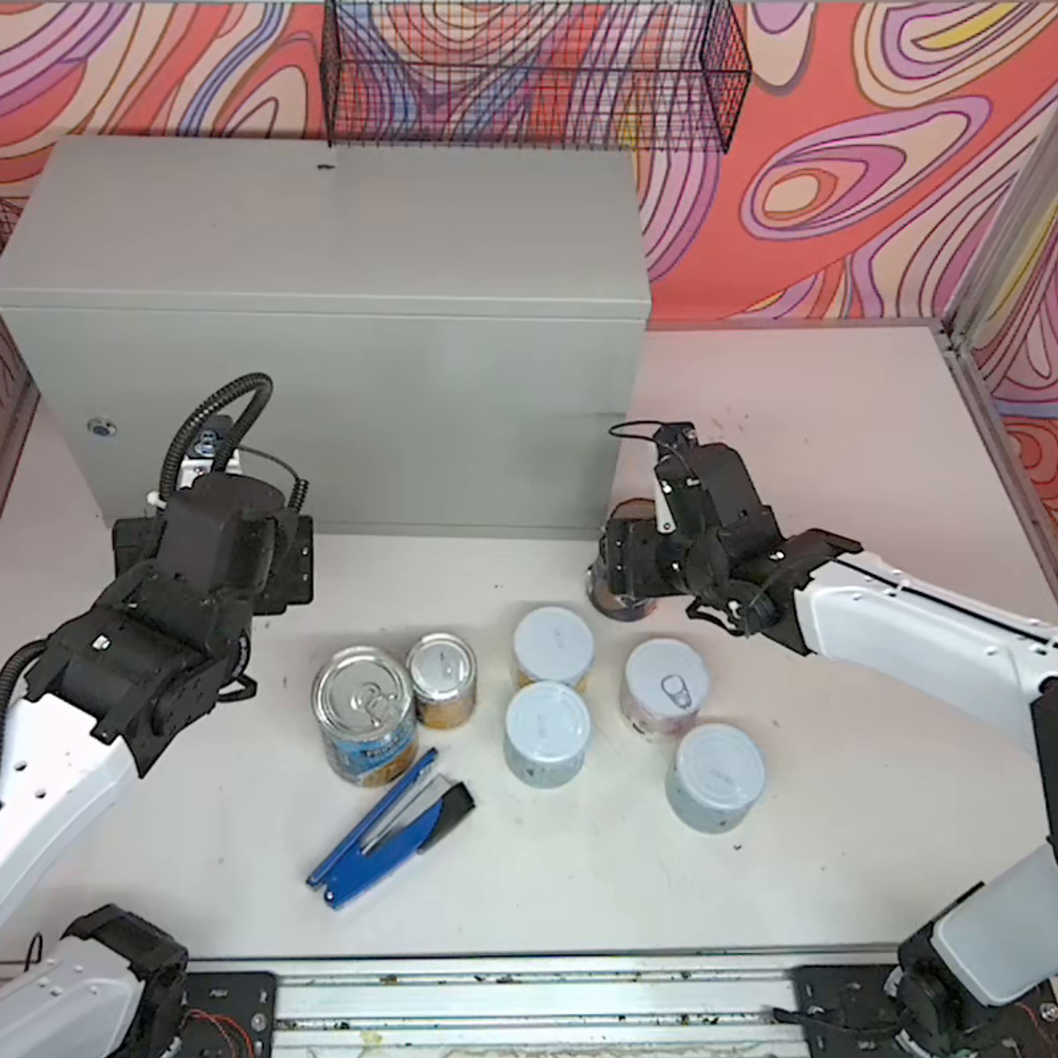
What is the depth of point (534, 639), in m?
0.901
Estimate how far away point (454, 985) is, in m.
0.774
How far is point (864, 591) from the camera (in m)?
0.608
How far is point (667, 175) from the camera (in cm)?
113.1
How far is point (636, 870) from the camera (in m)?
0.824
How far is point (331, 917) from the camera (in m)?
0.795
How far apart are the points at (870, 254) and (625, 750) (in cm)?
71.3
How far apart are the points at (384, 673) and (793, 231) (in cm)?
74.9
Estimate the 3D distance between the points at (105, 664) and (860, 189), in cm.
100.7
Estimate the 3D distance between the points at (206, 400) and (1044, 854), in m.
0.526
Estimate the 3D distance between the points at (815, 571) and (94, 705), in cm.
45.1
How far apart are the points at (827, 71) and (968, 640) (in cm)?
71.3
